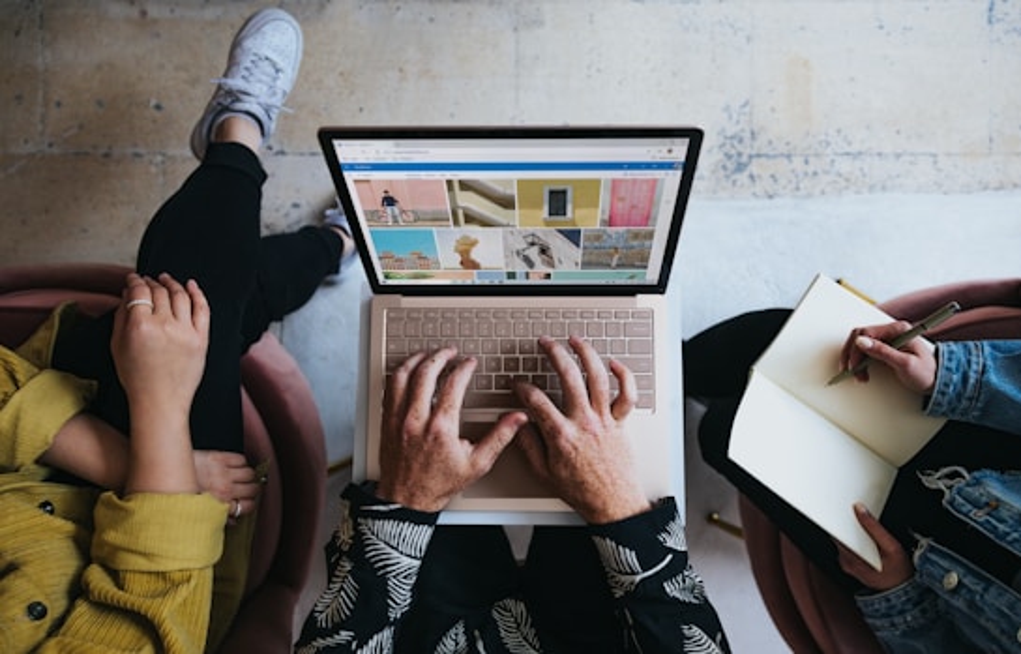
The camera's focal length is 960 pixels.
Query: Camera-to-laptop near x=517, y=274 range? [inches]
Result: From the lens, the laptop near x=517, y=274 is about 37 in away.
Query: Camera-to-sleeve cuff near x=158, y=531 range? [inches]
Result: From the lens, the sleeve cuff near x=158, y=531 is about 34 in away.
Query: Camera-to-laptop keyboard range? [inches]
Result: From the lens, the laptop keyboard is about 38 in away.
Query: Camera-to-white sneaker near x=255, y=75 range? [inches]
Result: From the lens, the white sneaker near x=255, y=75 is about 50 in away.
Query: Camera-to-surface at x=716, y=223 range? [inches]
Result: From the lens, the surface at x=716, y=223 is about 55 in away.
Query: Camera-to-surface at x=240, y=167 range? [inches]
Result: From the lens, the surface at x=240, y=167 is about 43 in away.
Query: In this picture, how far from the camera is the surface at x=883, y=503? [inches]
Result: The camera sees the surface at x=883, y=503 at a depth of 39 in.
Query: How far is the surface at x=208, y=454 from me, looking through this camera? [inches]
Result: From where the picture was taken, the surface at x=208, y=454 is about 38 in away.
